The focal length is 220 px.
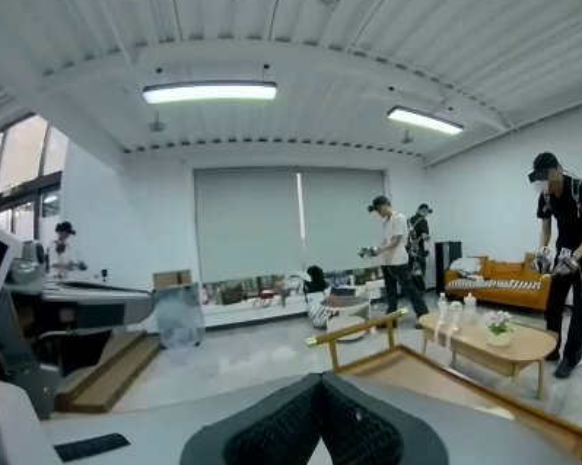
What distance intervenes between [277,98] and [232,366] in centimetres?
297.3

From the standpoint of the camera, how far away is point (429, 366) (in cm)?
50.0

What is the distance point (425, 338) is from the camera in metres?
1.347

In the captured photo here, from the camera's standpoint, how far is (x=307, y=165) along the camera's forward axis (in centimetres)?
375.4

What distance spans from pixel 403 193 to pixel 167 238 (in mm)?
4160

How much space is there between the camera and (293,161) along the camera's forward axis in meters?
3.617

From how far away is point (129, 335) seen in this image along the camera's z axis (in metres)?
2.358

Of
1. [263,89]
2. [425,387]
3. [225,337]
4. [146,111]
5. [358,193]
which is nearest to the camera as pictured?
[425,387]

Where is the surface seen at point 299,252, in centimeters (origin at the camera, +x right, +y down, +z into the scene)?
(14.4, 33.7, 365.9)

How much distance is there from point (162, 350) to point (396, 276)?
9.983 feet

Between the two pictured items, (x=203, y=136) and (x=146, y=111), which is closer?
(x=146, y=111)

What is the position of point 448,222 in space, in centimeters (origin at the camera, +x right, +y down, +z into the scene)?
(299.3, -28.5, 361.4)

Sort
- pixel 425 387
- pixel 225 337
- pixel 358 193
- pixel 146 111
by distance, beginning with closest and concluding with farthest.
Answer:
pixel 425 387 < pixel 146 111 < pixel 225 337 < pixel 358 193

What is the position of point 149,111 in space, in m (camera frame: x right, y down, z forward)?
(-1.680, -1.458, 2.327)

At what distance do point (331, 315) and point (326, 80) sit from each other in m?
2.697

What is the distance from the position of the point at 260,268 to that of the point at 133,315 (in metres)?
3.382

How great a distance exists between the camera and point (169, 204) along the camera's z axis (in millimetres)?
3242

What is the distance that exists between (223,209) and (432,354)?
338.3 cm

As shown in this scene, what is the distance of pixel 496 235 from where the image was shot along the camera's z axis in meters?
2.633

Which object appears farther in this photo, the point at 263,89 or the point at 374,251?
the point at 374,251

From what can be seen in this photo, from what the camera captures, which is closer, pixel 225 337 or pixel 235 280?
pixel 225 337

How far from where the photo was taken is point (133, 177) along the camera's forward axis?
10.435ft

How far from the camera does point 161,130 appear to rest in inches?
87.58
